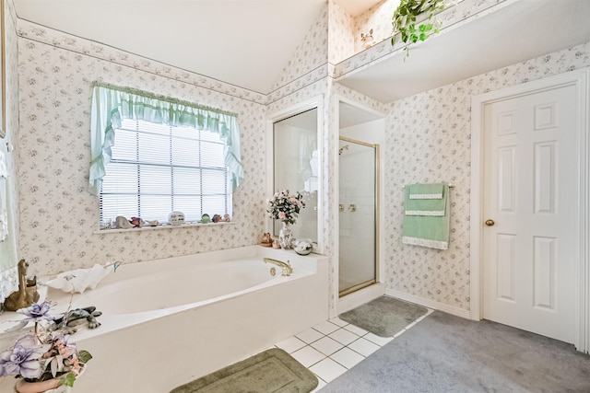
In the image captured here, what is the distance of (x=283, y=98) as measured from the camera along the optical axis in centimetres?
304

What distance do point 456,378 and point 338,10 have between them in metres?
3.33

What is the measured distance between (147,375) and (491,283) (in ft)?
9.47

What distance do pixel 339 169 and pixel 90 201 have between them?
2.36m

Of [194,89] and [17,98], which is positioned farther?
[194,89]

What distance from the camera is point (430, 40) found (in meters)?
1.92

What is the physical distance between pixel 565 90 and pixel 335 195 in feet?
6.68

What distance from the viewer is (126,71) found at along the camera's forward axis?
2.35m

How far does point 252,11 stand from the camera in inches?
94.9

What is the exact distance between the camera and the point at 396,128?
3.06 metres

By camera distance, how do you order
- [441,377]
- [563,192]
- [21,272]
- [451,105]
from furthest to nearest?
[451,105], [563,192], [441,377], [21,272]

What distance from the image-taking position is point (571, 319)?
2.01 meters

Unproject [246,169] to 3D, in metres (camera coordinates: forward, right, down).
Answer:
(3.14, -0.60, -0.33)

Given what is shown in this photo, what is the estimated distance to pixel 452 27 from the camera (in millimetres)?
1783

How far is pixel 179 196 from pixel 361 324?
2224mm

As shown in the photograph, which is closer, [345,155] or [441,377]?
[441,377]

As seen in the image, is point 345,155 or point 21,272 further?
point 345,155

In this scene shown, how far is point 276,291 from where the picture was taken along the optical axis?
2094 mm

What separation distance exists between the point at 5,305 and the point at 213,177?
1.87 meters

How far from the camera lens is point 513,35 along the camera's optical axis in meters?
1.84

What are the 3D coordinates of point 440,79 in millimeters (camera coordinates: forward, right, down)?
(2520, 1438, -1160)

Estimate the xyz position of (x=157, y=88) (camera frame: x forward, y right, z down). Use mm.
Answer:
(2506, -1358, -1063)

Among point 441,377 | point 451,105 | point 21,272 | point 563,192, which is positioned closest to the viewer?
point 21,272
